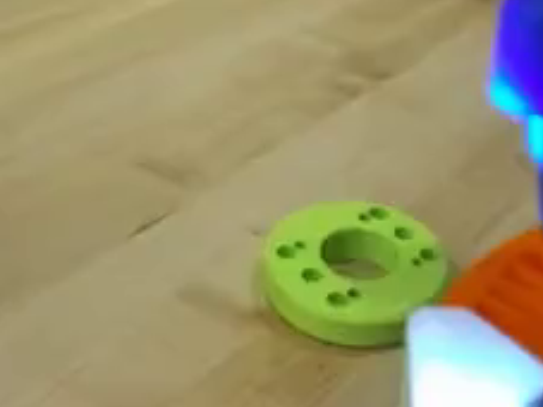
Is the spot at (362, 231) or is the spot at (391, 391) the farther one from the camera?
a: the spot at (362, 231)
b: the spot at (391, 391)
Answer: a
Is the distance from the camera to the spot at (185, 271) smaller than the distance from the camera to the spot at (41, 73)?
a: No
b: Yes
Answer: b
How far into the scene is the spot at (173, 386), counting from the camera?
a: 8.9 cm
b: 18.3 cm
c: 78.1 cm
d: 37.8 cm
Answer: d
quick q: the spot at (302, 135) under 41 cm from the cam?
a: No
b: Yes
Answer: a
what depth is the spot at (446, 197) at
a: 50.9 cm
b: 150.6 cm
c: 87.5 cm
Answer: a
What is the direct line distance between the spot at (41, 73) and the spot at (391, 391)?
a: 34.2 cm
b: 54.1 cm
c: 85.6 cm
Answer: a
